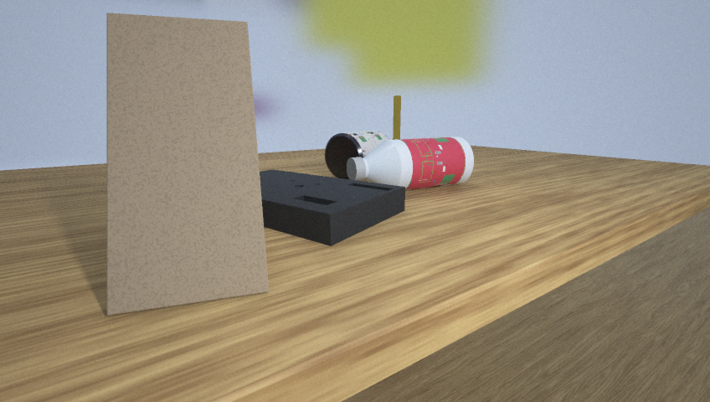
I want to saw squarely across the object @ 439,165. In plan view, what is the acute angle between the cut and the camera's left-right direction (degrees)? 64
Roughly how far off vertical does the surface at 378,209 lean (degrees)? 0
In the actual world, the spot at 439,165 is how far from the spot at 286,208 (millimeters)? 231
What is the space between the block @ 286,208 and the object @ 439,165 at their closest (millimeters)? 15
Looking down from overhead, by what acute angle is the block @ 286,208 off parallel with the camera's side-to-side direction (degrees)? 36
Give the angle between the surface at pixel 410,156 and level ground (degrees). 62
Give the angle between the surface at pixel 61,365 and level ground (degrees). 0
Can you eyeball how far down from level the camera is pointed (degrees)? 14
